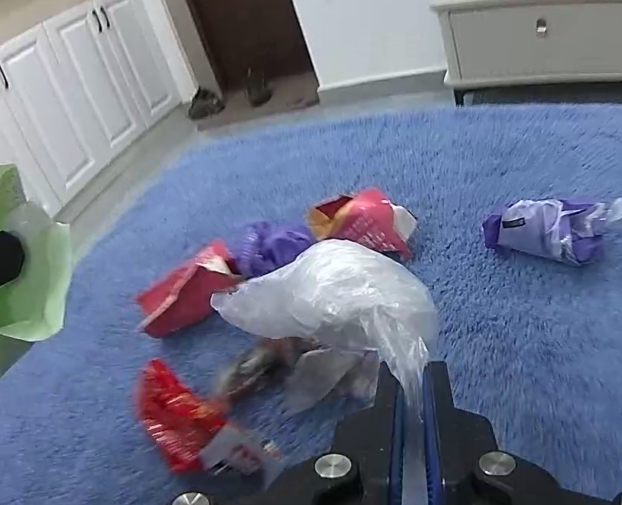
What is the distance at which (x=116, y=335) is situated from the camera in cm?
31.6

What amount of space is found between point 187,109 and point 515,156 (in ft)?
8.73

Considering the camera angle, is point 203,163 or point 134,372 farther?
point 203,163

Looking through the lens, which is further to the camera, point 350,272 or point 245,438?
point 245,438

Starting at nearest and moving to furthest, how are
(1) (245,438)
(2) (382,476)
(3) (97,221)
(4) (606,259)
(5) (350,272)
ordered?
(2) (382,476)
(5) (350,272)
(1) (245,438)
(4) (606,259)
(3) (97,221)

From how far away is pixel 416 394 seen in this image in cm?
10.7

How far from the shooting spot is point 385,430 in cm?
8.7

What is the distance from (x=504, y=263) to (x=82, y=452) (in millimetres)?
274

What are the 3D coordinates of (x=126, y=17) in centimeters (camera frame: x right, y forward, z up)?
(-112.6, 222.6, 131.1)

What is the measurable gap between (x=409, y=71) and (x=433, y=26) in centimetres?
21.3

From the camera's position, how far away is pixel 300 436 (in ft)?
0.64

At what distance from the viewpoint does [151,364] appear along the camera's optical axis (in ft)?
0.76

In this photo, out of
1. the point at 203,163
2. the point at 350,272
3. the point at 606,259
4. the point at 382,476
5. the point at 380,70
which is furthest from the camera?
the point at 380,70

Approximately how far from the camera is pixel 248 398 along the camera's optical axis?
222mm

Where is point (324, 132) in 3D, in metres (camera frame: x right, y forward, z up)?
(0.011, 0.450, 0.120)

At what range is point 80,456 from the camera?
0.776 ft

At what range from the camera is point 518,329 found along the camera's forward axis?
0.635 feet

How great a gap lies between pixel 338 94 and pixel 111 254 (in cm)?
159.7

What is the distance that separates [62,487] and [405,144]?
1.182ft

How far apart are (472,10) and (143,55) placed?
6.413ft

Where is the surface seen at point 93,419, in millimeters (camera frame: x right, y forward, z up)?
(-145, 257, -103)

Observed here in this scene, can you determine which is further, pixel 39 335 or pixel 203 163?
pixel 203 163

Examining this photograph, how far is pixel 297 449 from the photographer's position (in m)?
0.19
